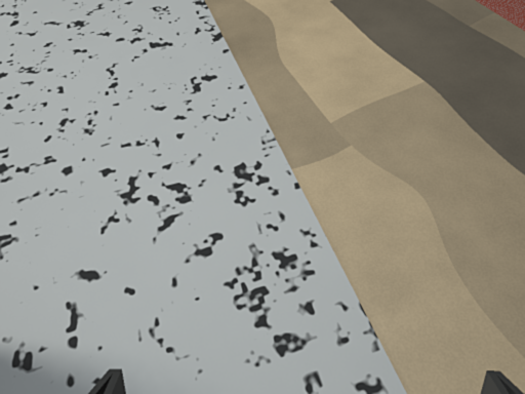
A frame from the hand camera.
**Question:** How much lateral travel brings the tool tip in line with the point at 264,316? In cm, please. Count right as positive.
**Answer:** -1.1

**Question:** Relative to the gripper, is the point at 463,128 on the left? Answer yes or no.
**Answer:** No

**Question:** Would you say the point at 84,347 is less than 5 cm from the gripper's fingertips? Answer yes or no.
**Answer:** No

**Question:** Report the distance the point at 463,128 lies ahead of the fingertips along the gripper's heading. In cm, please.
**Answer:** 12.0

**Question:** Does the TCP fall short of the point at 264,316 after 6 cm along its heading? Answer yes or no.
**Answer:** No

